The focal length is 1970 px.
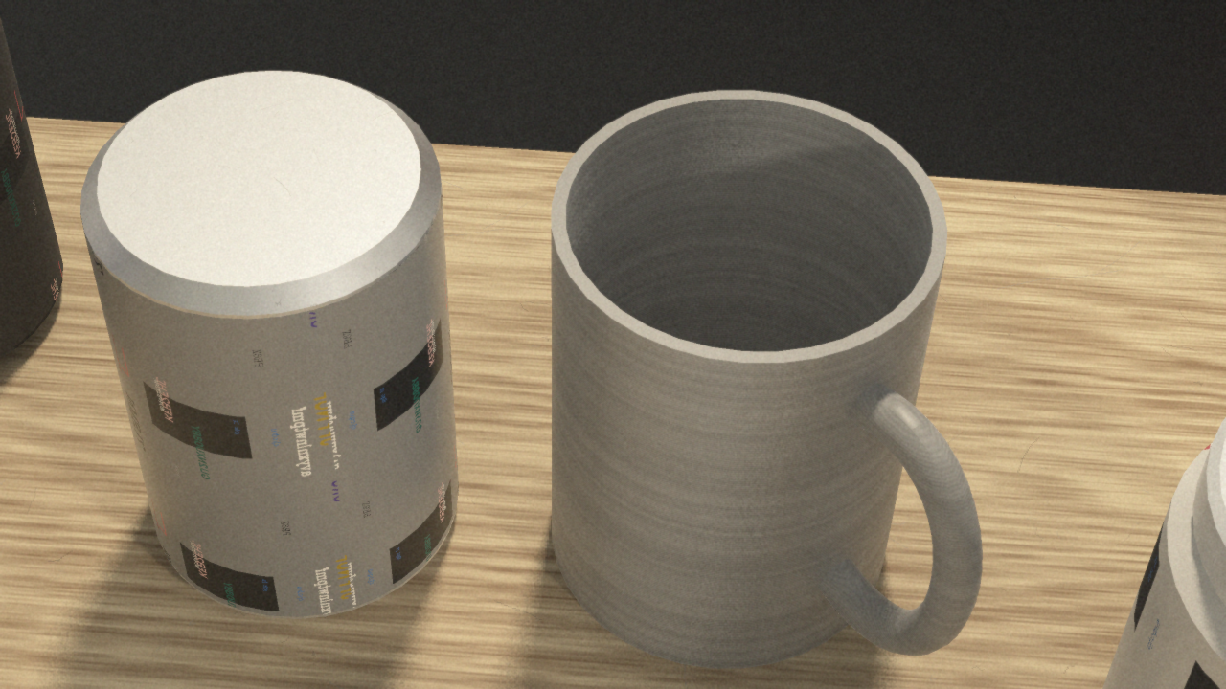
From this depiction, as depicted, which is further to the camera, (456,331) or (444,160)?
(444,160)

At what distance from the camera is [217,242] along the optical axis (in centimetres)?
39.2

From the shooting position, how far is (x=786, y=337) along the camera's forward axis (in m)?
0.485

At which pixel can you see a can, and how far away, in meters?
(281, 337), 0.390 meters

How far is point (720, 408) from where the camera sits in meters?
0.391

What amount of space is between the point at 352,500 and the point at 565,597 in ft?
0.210

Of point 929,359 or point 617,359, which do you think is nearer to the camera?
point 617,359

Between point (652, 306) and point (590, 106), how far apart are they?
1.086m

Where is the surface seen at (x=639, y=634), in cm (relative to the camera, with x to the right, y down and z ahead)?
(0.6, 6.7, 45.6)

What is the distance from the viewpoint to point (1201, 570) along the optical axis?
0.378 meters

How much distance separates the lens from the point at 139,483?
0.490 meters

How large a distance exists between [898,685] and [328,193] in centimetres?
17.3

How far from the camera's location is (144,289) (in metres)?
0.388

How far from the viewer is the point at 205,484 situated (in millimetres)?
427

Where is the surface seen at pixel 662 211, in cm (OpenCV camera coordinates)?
(1.1, -3.1, 45.4)

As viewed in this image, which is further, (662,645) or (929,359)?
(929,359)

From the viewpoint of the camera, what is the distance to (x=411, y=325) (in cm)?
41.1

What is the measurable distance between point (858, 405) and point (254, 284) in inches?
4.80
